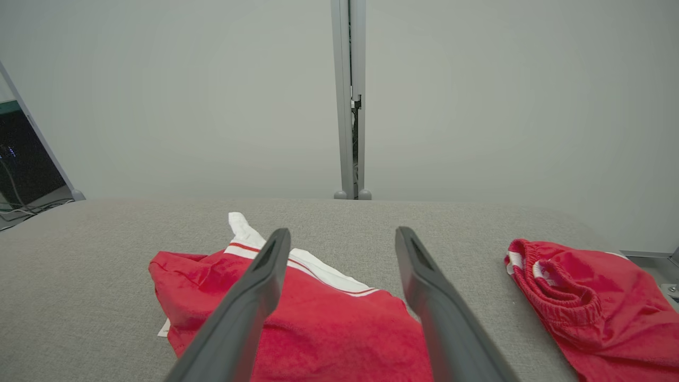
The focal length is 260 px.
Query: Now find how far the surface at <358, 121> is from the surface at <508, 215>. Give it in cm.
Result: about 42.0 cm
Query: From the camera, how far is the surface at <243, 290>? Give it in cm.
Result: about 7.4 cm
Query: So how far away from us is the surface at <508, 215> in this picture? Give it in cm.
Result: about 42.2 cm
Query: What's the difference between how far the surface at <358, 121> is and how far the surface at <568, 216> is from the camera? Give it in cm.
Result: about 25.2 cm
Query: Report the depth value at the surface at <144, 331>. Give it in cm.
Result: about 25.5 cm
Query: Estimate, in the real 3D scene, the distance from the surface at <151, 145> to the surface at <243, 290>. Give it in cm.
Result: about 92.2 cm
